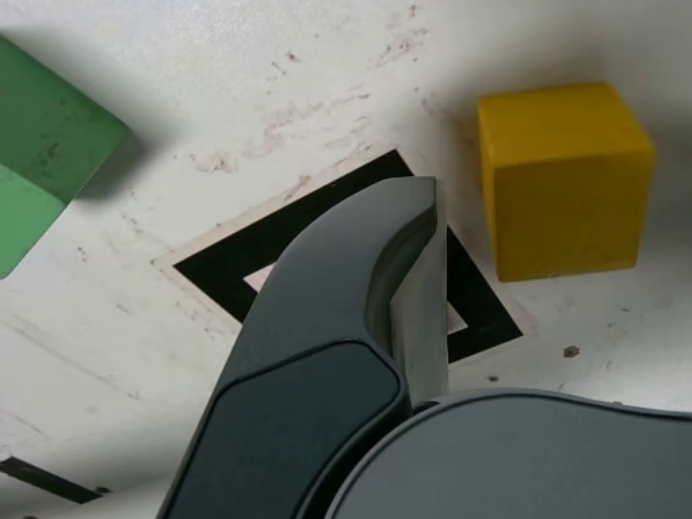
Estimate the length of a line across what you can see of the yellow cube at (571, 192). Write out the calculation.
Physical span ≈ 5.2 cm
Opposite edges: (559, 88), (580, 271)
Apparent span = √((580 - 559)² + (271 - 88)²) = 184 px
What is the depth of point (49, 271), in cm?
19.3
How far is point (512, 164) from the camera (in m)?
0.128
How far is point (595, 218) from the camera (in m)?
0.138
